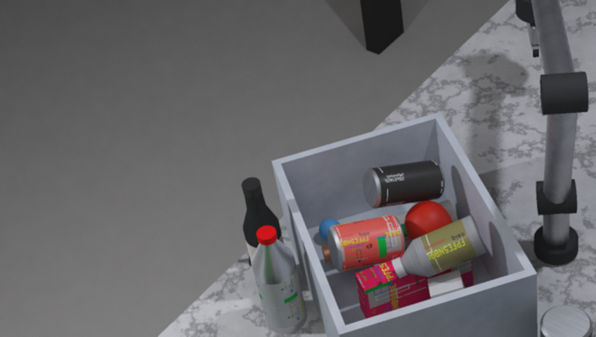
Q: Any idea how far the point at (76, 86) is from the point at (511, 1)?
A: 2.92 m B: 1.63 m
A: B
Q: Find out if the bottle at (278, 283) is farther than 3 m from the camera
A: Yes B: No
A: B
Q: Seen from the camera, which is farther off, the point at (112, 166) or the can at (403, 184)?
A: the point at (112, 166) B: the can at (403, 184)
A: A
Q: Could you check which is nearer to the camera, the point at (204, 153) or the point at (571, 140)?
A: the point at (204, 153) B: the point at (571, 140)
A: B
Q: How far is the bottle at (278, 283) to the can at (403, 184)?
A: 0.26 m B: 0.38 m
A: A
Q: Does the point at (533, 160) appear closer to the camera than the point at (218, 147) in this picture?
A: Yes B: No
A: A
